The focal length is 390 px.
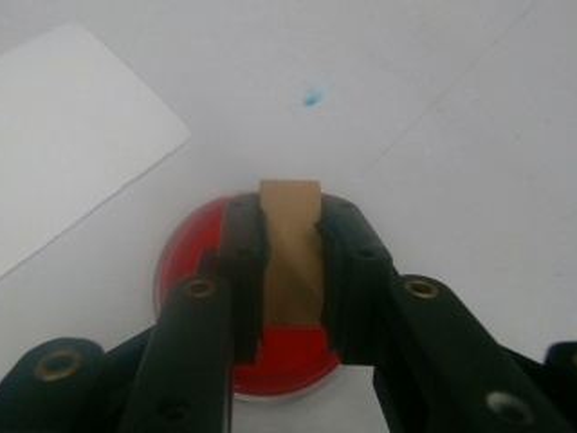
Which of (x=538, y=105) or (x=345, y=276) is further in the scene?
(x=538, y=105)

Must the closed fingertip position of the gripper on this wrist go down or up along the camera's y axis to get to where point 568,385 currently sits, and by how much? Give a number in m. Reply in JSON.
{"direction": "down", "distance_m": 0.018}

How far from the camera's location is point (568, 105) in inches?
9.05

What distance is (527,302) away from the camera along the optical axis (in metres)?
0.174

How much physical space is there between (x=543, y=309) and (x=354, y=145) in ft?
0.353

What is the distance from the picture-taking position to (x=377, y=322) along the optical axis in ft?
0.260

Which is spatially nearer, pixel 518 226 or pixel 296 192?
pixel 296 192

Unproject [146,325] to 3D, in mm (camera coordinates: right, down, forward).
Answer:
(-54, 41, 144)

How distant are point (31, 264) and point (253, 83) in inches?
5.25

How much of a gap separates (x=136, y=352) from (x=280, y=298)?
0.038m

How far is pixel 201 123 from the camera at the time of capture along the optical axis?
18.7 centimetres

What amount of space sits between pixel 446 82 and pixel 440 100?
0.015 m

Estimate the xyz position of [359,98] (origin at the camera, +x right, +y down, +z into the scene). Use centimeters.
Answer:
(3.7, -6.2, 20.9)

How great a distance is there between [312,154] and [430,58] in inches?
3.94

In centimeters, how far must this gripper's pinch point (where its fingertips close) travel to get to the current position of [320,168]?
8.1

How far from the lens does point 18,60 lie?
18.7 cm

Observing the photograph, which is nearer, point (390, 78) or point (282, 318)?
point (282, 318)

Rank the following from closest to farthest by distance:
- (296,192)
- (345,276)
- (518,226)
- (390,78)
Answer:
(345,276)
(296,192)
(518,226)
(390,78)

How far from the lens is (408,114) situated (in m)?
0.209

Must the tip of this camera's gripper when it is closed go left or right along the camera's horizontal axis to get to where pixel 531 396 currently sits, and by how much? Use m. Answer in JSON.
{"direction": "right", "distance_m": 0.031}

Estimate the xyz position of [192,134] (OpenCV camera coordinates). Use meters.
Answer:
(-0.046, -0.039, 0.184)

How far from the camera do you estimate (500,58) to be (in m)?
0.239

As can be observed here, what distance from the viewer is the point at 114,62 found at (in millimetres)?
195

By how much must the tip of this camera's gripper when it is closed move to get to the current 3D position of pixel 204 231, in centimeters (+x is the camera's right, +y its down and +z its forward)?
(-3.2, -0.1, 3.7)

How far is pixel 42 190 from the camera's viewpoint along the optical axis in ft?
0.524

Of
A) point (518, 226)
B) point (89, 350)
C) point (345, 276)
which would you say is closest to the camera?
point (89, 350)

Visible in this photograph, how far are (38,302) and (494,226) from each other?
19.7 cm
